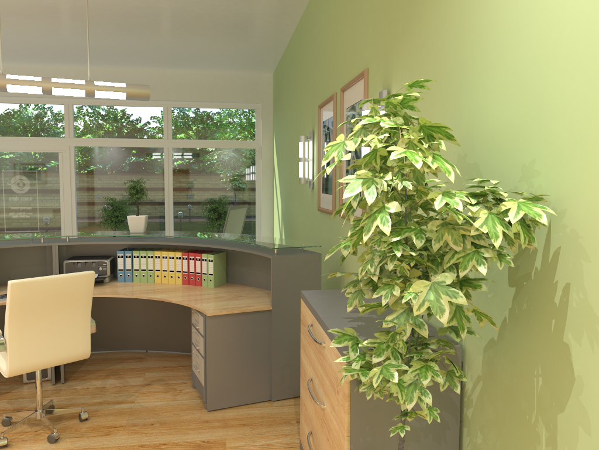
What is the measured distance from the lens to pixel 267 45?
7267mm

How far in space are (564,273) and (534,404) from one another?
0.43 m

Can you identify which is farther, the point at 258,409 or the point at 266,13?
the point at 266,13

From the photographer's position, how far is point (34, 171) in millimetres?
8839

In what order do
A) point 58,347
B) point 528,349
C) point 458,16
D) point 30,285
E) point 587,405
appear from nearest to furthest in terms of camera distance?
point 587,405 < point 528,349 < point 458,16 < point 30,285 < point 58,347

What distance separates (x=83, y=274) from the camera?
319 centimetres

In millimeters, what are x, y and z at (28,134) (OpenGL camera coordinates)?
(-4577, 1529, -8777)

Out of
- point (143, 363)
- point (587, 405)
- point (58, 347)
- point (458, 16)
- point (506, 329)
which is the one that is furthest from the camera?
point (143, 363)

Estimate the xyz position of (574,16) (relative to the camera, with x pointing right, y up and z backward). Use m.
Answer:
(0.74, 0.56, -1.39)

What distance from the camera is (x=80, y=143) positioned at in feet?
29.2

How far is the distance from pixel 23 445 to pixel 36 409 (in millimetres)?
247

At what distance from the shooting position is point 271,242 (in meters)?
4.07

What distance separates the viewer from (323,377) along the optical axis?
7.80ft

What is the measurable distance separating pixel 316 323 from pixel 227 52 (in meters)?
6.03

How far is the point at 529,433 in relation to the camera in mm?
1608

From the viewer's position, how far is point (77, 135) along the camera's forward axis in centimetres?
890

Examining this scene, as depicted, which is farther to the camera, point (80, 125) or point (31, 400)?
point (80, 125)

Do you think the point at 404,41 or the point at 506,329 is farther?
the point at 404,41

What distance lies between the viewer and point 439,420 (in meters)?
1.62

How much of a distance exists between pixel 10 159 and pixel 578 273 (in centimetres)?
936

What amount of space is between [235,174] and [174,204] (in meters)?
1.21

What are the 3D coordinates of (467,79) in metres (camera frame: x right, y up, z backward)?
(0.64, 0.56, -1.99)

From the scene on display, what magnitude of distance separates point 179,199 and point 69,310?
6.15 metres
